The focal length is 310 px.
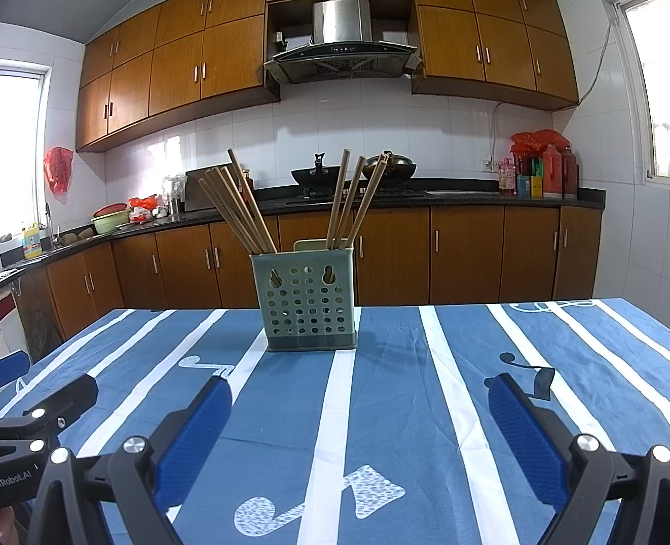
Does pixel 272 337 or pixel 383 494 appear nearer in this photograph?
pixel 383 494

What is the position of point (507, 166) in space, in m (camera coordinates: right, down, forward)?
(1.166, -0.756, 1.826)

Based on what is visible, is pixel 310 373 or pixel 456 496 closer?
pixel 456 496

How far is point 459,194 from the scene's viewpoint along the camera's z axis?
160.1 cm

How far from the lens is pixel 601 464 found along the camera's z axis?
0.04 metres

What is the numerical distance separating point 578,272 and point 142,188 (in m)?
3.19

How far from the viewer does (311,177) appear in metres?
1.65

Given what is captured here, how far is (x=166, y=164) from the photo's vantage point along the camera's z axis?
80.62 inches

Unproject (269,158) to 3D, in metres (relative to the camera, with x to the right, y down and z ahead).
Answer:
(-0.457, -0.783, 2.006)

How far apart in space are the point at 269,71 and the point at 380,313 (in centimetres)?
172.3

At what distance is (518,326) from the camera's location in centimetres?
44.3

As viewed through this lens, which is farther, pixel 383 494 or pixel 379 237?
pixel 379 237

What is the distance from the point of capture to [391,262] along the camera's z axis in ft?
5.15

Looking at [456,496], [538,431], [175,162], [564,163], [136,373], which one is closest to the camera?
[538,431]

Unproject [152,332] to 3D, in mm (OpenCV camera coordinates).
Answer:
(-350, 107, 512)

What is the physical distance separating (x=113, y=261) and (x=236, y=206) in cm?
185.1

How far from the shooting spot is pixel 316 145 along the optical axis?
1970mm

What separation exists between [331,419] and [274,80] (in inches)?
79.94

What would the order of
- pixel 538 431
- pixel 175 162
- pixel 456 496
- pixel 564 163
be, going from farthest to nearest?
pixel 175 162, pixel 564 163, pixel 456 496, pixel 538 431

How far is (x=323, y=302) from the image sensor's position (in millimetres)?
412

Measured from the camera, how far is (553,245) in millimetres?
1475

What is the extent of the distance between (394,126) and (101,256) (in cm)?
205.3

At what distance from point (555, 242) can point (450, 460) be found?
5.722 feet
